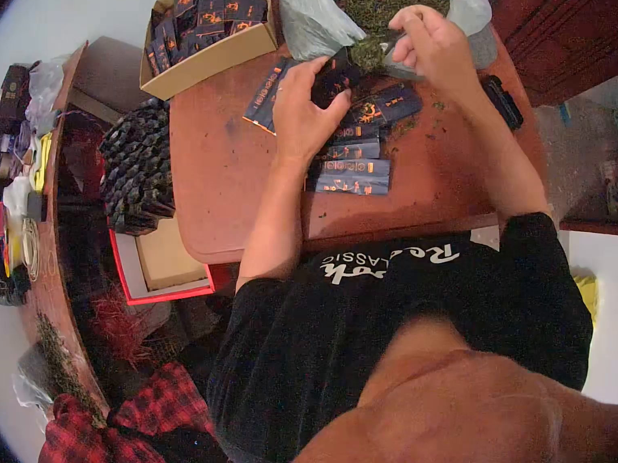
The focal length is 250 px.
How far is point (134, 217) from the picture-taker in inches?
20.94

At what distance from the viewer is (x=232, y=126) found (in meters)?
0.400

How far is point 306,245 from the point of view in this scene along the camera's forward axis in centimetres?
41.6

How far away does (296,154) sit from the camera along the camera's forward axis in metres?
0.300

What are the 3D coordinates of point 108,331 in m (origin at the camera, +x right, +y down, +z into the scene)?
(-0.845, 0.421, 0.726)

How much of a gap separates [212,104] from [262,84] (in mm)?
108

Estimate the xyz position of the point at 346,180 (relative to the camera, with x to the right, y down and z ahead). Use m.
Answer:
(0.057, -0.078, 0.371)

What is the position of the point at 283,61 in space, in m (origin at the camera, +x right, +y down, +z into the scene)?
(-0.048, -0.293, 0.356)

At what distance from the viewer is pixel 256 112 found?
1.266ft

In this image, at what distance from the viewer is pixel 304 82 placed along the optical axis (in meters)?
0.261

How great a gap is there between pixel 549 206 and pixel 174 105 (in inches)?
28.09

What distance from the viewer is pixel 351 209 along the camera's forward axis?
1.276ft

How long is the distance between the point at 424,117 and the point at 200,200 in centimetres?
42.5

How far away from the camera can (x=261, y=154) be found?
0.398 metres

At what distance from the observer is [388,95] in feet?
1.092
